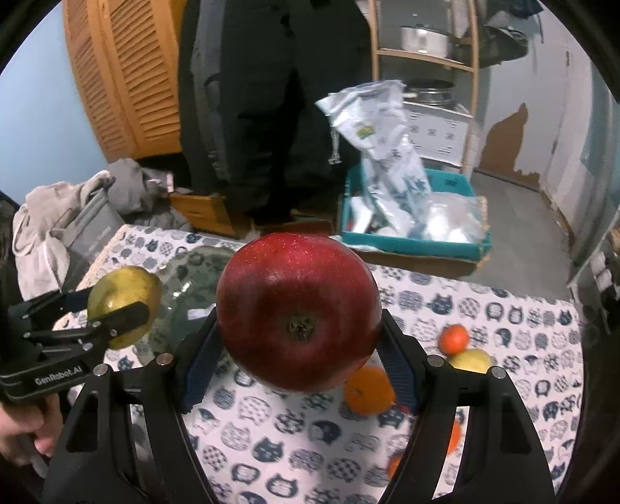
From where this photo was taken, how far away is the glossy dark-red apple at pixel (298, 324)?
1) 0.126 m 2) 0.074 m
2) 0.074 m

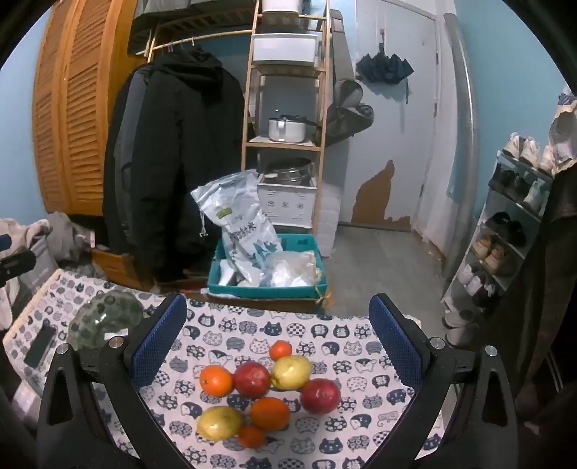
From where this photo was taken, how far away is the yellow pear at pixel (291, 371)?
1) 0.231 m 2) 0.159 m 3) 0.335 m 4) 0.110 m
3) 0.335 m

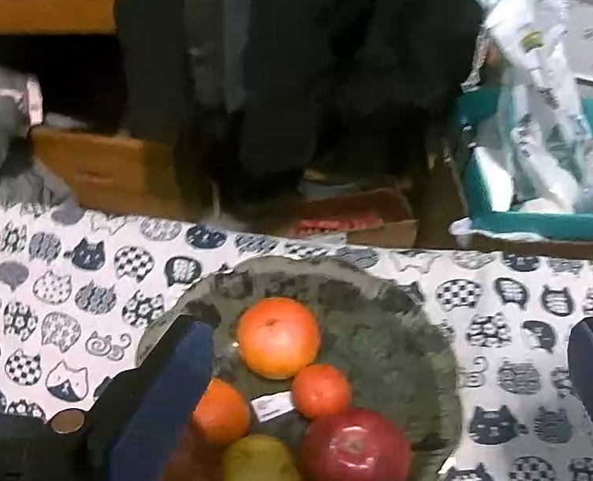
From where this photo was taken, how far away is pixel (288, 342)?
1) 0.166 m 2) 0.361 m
2) 0.361 m

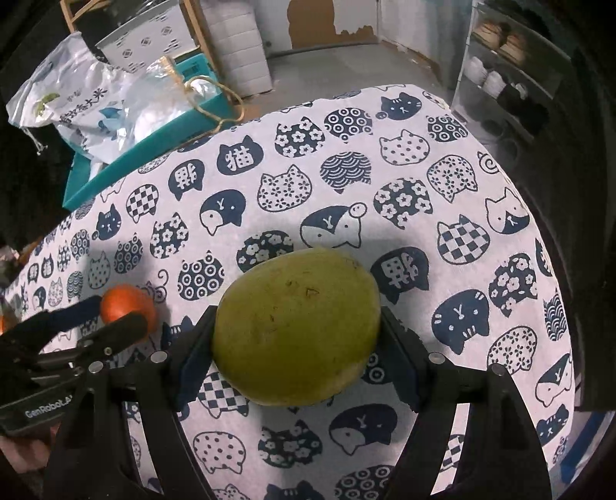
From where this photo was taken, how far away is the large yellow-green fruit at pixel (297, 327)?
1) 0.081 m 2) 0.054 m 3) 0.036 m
1) 0.081 m

